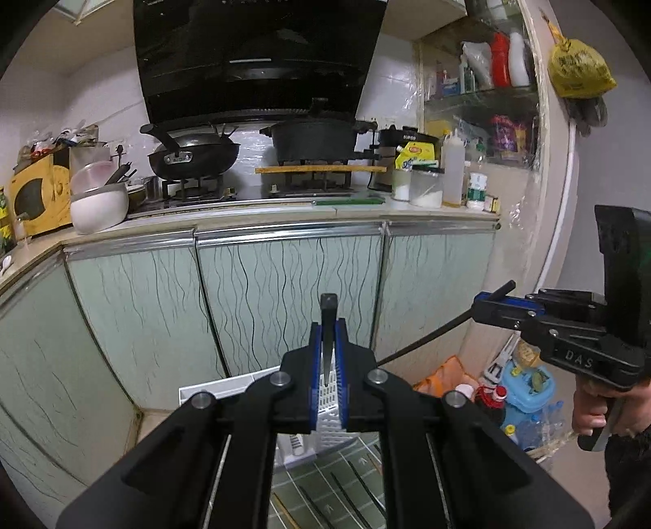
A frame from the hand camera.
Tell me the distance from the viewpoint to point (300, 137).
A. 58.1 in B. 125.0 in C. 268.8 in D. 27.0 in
D
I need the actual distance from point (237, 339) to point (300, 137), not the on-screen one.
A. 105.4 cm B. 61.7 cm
B
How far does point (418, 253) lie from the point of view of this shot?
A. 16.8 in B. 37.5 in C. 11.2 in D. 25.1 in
D
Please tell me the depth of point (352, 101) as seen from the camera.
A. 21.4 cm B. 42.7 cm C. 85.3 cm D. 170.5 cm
C
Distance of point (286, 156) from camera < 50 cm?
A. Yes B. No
B
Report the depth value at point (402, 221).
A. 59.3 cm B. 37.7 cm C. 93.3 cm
A
